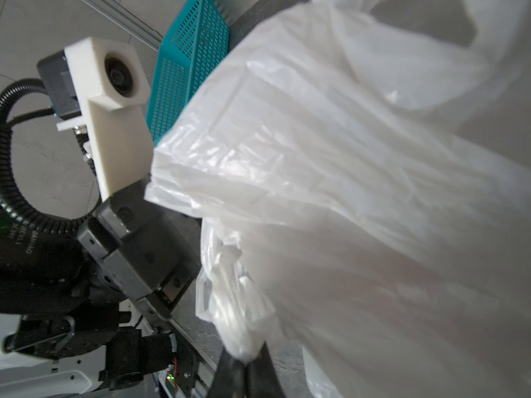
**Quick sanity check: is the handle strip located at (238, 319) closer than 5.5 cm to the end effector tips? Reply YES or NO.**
YES

